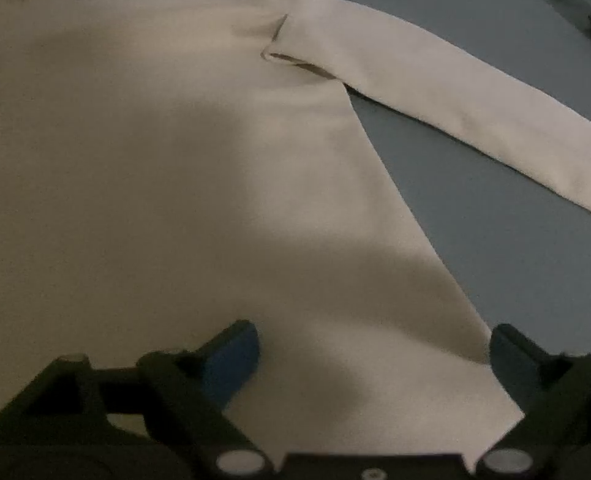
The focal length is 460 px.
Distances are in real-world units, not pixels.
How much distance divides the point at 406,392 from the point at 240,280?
0.077m

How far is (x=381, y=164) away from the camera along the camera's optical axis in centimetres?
22.8

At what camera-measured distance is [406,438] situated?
5.69 inches

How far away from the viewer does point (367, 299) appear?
0.180 metres

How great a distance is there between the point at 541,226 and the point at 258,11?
24.5cm

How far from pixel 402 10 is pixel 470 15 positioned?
0.265 ft

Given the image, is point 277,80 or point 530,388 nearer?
point 530,388

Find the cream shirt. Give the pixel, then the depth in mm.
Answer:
[123,138], 229 mm

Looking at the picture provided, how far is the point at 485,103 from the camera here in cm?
26.5

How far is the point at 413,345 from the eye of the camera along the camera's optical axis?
0.168 metres

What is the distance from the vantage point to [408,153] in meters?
0.240

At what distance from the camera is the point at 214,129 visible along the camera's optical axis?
23.7 cm

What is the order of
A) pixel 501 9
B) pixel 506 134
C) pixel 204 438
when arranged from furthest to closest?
pixel 501 9 > pixel 506 134 > pixel 204 438

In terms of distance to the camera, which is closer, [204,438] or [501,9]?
[204,438]

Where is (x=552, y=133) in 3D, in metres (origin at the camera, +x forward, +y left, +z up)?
(0.260, -0.168, 0.071)

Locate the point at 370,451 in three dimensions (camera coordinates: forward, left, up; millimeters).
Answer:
(142, -23, -73)

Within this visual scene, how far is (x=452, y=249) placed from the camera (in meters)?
0.201

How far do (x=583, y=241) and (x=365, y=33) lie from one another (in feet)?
0.672
